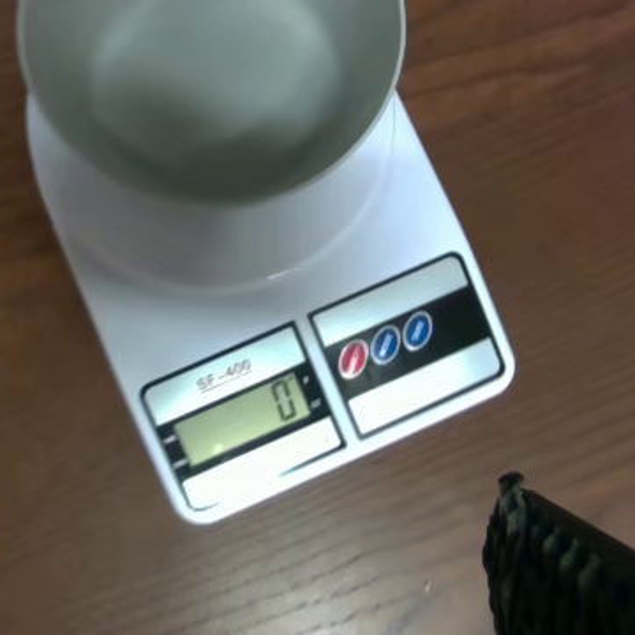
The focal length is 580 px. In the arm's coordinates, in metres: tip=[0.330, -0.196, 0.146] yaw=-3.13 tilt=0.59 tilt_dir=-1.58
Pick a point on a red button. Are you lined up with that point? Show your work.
Red button: pixel (353, 353)
Going straight down, the gripper lands at: (233, 446)
Error right in the picture ≈ 0.047 m
Error up in the picture ≈ 0.037 m
Picture right, in the arm's axes = (cos(yaw), sin(yaw)) = (cos(-3.13), sin(-3.13)) = (-1.000, -0.012)
Picture up, in the arm's axes = (-sin(yaw), cos(yaw)) = (0.012, -1.000)
Move = error right × picture right + error up × picture up = 0.047 × (-1.000, -0.012) + 0.037 × (0.012, -1.000) = (-0.047, -0.038) m
Target = tip + move = (0.330, -0.196) + (-0.047, -0.038) = (0.283, -0.234) m
Length of the move = √((-0.047)² + (-0.038)²) = 0.060 m
Lined up (within 0.02 m)? 0.060 ≥ 0.02, so no
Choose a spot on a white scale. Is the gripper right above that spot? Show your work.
White scale: pixel (295, 314)
Going straight down, the gripper lands at: (233, 446)
Error right in the picture ≈ 0.024 m
Error up in the picture ≈ 0.053 m
Picture right, in the arm's axes = (cos(yaw), sin(yaw)) = (cos(-3.13), sin(-3.13)) = (-1.000, -0.012)
Picture up, in the arm's axes = (-sin(yaw), cos(yaw)) = (0.012, -1.000)
Move = error right × picture right + error up × picture up = 0.024 × (-1.000, -0.012) + 0.053 × (0.012, -1.000) = (-0.023, -0.053) m
Target = tip + move = (0.330, -0.196) + (-0.023, -0.053) = (0.307, -0.249) m
Length of the move = √((-0.023)² + (-0.053)²) = 0.058 m
Lined up (within 0.02 m)? 0.058 ≥ 0.02, so no
